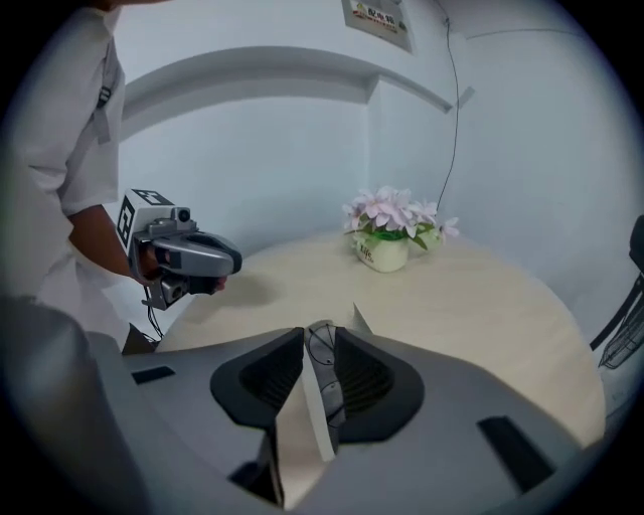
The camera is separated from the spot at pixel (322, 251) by 43.9 cm.
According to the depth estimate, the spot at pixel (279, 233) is 80.2 cm from the camera.
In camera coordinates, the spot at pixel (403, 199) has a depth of 23.6 cm.
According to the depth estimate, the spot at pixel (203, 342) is 19.6 cm from the camera.
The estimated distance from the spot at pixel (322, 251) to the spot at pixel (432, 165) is 108.4 cm.
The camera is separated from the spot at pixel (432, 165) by 85.9 cm.
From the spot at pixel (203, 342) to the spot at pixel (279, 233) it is 65.9 cm.
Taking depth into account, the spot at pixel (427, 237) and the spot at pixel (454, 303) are 14.4 cm apart.
